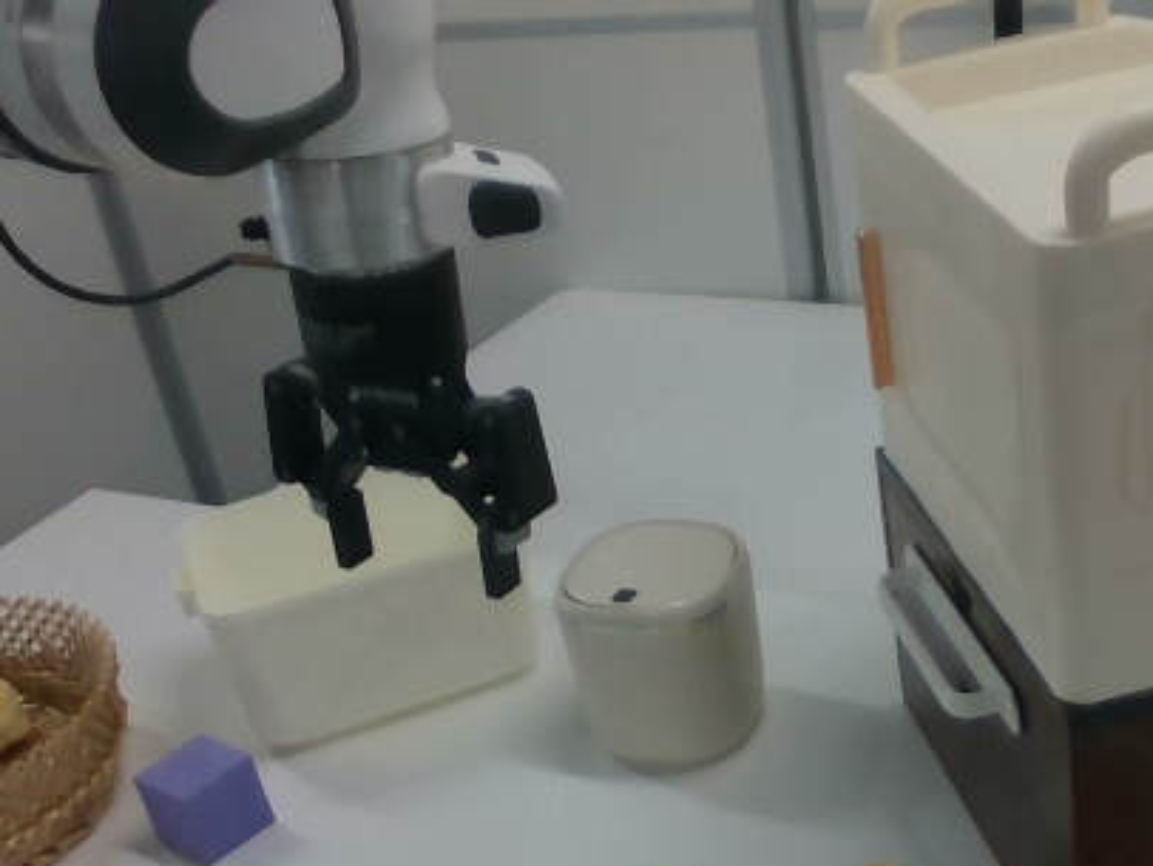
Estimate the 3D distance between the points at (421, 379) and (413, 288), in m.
0.04
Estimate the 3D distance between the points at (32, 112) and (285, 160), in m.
0.10
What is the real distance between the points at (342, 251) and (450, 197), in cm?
5.2
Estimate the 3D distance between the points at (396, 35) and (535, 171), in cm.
8.5
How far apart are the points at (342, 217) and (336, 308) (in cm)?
4.4
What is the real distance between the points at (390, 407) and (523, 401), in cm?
6.6
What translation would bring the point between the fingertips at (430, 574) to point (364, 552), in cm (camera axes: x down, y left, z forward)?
-1.3, 3.7, 1.9
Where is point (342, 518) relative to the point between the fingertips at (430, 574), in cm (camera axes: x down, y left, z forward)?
-2.8, 4.4, -0.1
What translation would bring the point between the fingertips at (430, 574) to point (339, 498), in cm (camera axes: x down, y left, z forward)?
-3.8, 4.5, -0.4
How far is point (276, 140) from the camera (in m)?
0.68
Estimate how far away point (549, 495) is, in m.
0.82
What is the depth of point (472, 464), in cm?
81.9
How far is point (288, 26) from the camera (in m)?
0.65
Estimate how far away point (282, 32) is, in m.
0.65
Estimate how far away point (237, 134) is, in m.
0.66
